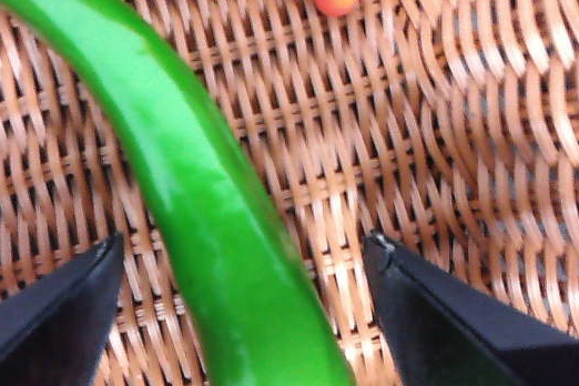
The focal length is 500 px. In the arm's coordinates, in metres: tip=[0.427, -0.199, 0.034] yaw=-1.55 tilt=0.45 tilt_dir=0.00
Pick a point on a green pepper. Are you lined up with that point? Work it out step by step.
Green pepper: at (182, 169)
Spot straight below the gripper: (245, 248)
Offset right in the picture ≈ -0.015 m
Offset up in the picture ≈ 0.020 m
Picture right, in the arm's axes = (cos(yaw), sin(yaw)) = (cos(-1.55), sin(-1.55)) = (0.021, -1.000)
Picture up, in the arm's axes = (-sin(yaw), cos(yaw)) = (1.000, 0.021)
Move = offset right × picture right + offset up × picture up = -0.015 × (0.021, -1.000) + 0.020 × (1.000, 0.021) = (0.020, 0.015) m
Target = tip + move = (0.427, -0.199) + (0.020, 0.015) = (0.447, -0.184) m
Length of the move = √(0.020² + 0.015²) = 0.025 m
Lined up (within 0.02 m)? 0.025 ≥ 0.02, so no
